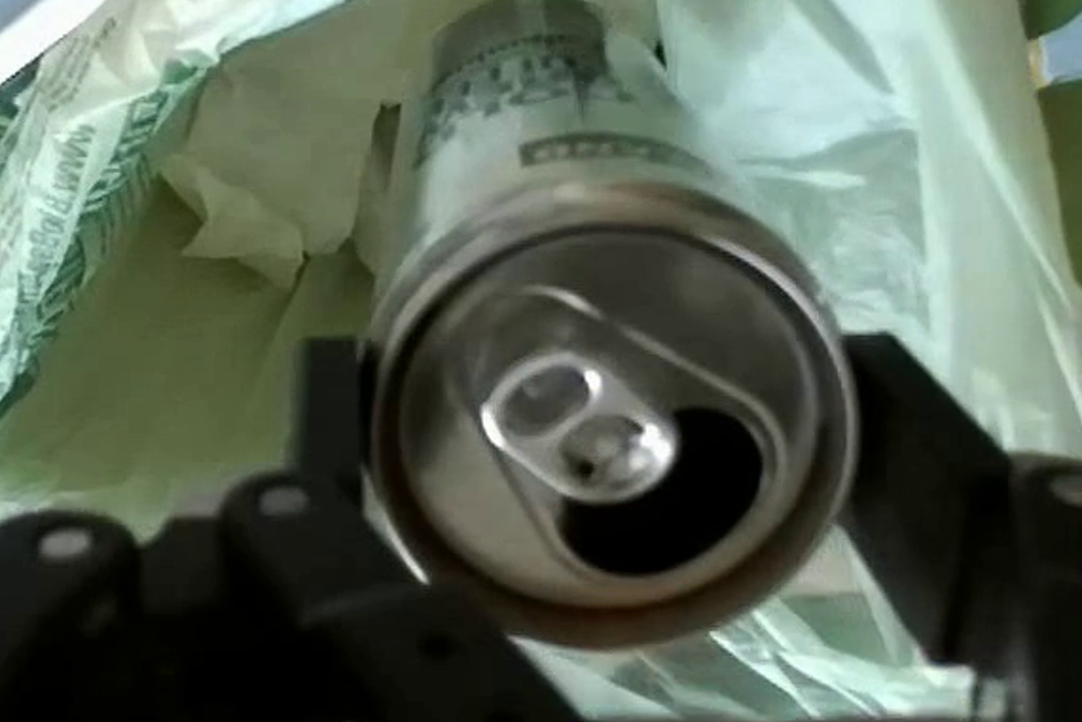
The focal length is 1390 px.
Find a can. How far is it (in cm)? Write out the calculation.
Position in the image: (614, 383)
Edge pixels: (376, 314), (834, 329)
Apparent span = sqrt((834 - 376)^2 + (329 - 314)^2) = 458 px
True span ≈ 4.8 cm
Distance from the camera = focal length * true span / apparent span = 1390 * 4.8 / 458 = 14.6 cm
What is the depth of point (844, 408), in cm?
14.7
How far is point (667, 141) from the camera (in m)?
0.17
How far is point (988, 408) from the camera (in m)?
0.25
